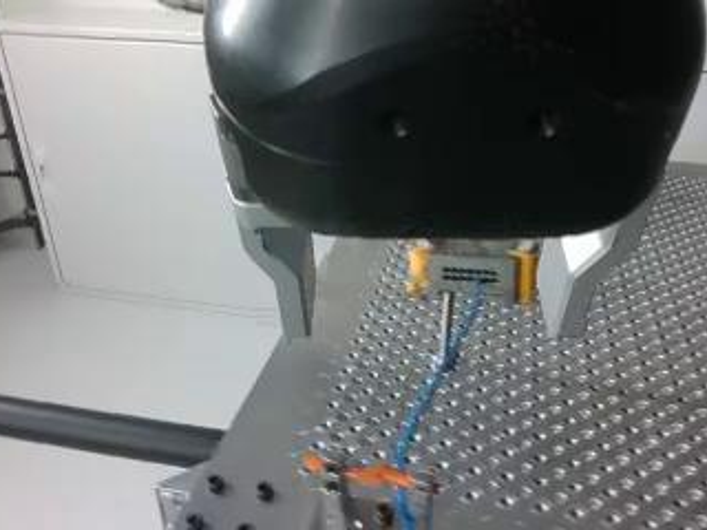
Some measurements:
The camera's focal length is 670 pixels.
Along the camera's viewing axis, the spot at pixel (71,332) is 1.8 m out.
When the spot at pixel (396,332) and the spot at pixel (191,354) are compared by camera distance, the farther is the spot at pixel (191,354).
The direct distance between the spot at pixel (71,332) and the spot at pixel (544,385) works out to 1.5 m.
The distance between the lens and the spot at pixel (352,305) is 0.6 m.
The depth of the spot at pixel (1,69) is 1.6 m.
The segment joining the spot at pixel (1,69) and the spot at pixel (352,305) has a length of 1.4 m.
